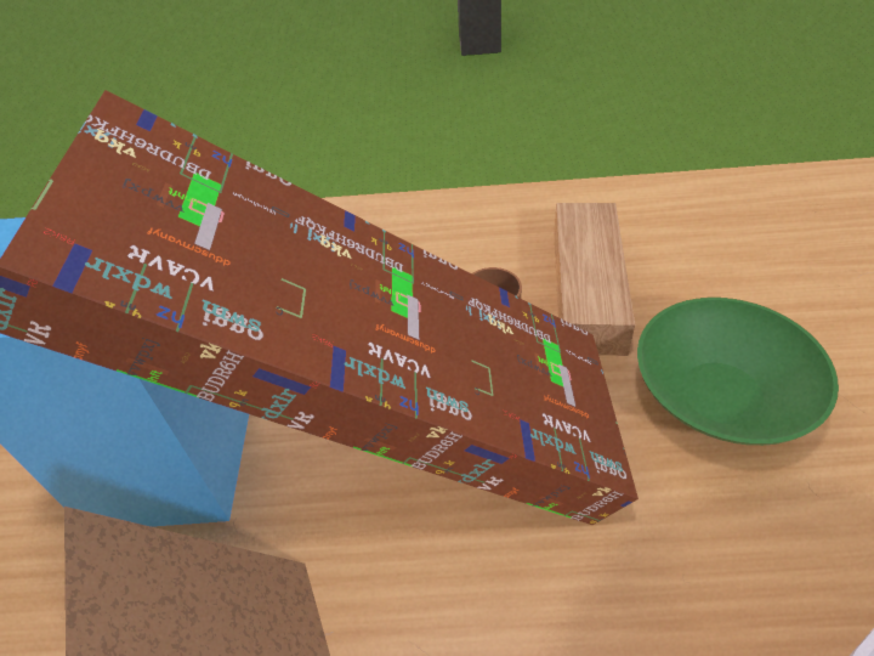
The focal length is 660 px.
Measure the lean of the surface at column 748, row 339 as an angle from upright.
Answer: 50°
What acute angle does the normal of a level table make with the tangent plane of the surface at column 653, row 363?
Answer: 45°
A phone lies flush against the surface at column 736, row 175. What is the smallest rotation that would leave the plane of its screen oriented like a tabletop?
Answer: 0°
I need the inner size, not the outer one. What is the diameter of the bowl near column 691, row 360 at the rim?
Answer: 3.6 in
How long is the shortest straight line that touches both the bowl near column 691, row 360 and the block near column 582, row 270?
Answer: 0.2 in
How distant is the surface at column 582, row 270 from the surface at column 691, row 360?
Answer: 3.2 in
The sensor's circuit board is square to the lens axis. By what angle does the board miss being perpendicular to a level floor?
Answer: 47°
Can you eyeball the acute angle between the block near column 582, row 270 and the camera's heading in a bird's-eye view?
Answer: 9°
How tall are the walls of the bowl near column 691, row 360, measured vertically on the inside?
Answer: 1.0 in
